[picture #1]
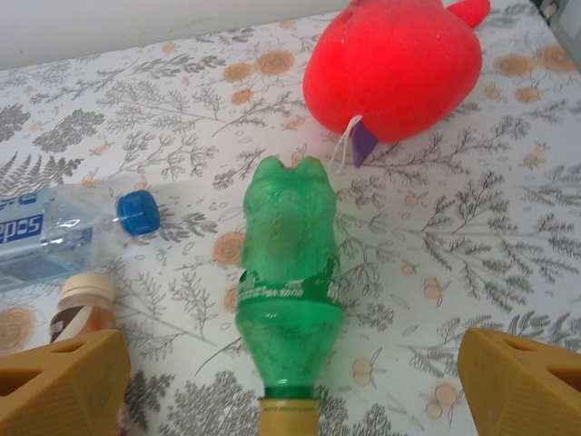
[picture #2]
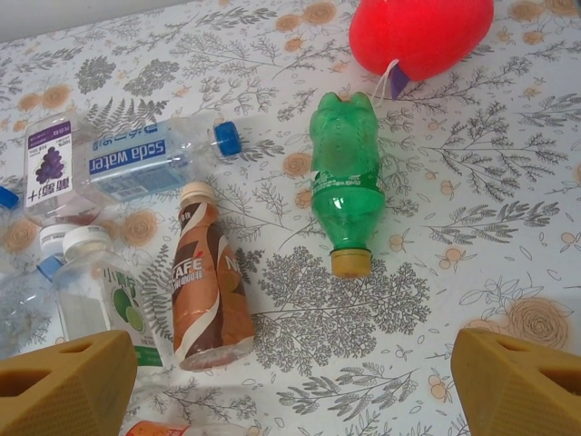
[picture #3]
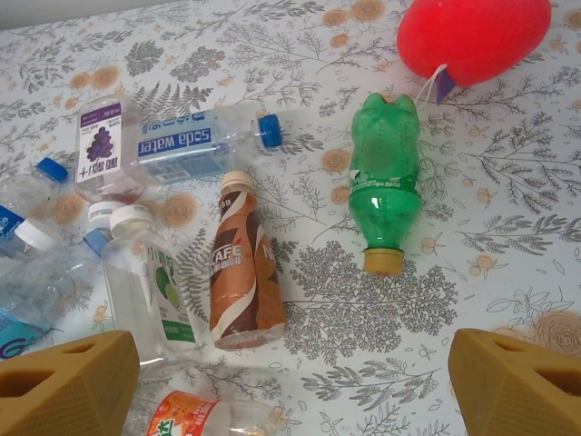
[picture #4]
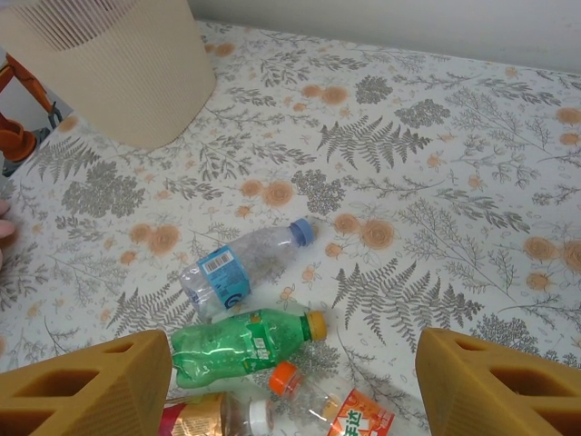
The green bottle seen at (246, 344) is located 0.28 metres from the end effector's fingertips.
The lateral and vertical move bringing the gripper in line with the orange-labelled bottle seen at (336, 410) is 0.04 metres right and 0.22 metres down.
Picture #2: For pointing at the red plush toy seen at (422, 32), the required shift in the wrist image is up.
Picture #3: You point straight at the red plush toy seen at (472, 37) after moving 0.15 metres right and 0.08 metres up.
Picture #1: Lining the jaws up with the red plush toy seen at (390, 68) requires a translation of 0.06 metres right and 0.06 metres up.
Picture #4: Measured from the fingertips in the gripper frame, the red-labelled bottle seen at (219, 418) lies 0.07 metres left, 0.24 metres down and 0.14 metres forward.
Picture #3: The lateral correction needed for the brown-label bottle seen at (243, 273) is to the left.
